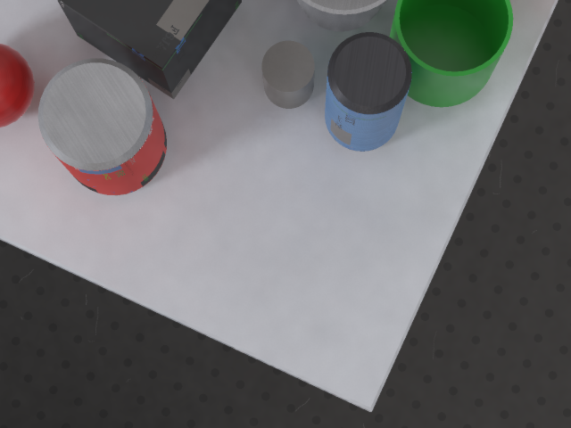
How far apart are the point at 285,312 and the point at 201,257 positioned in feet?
0.232

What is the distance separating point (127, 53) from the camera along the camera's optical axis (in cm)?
101.9

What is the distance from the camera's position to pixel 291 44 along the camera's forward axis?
102.8 centimetres

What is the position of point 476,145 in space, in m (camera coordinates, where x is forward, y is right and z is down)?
(1.070, 0.136, -0.049)

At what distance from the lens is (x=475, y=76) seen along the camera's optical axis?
993 millimetres

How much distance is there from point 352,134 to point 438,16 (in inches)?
5.09

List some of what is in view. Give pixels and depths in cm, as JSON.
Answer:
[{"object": "can", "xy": [366, 90], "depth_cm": 94.0}]

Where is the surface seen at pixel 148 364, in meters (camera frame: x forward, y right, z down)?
(1.769, -0.161, 0.177)

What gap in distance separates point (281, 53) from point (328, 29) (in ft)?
0.229

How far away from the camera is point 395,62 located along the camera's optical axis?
94.2 cm

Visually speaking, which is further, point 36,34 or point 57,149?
point 36,34

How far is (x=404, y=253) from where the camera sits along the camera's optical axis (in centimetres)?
106.0

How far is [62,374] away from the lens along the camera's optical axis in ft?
5.802

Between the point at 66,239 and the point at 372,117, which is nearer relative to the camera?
the point at 372,117

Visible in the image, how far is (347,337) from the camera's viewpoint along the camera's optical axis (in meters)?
1.052

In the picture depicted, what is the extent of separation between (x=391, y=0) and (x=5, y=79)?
11.05 inches

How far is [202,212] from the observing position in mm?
1065
